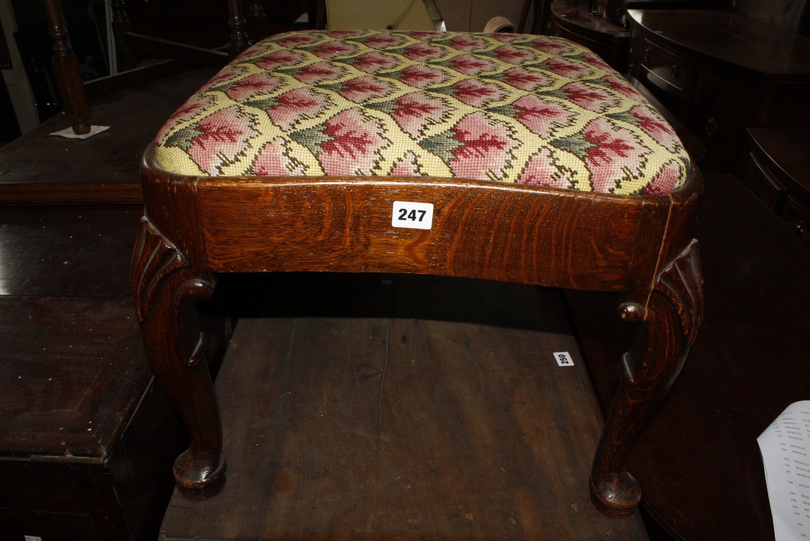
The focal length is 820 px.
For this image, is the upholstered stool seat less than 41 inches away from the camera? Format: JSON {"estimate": true}
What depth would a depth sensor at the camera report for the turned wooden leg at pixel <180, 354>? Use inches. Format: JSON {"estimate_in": 32.4}
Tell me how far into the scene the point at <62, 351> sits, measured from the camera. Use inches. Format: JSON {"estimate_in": 39.0}
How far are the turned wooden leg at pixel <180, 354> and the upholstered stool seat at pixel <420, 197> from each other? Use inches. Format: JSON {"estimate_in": 11.5}
